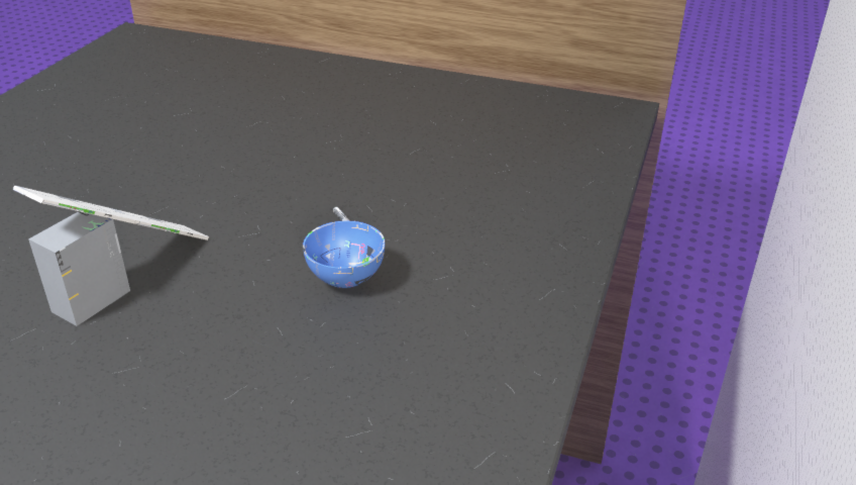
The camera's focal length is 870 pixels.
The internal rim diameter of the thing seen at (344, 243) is 8.4 cm.
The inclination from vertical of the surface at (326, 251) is 34 degrees.
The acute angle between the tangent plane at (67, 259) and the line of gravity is 0 degrees.
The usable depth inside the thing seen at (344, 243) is 4.4 cm.
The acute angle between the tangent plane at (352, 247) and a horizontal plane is 56 degrees.
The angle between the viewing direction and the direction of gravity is 55 degrees.
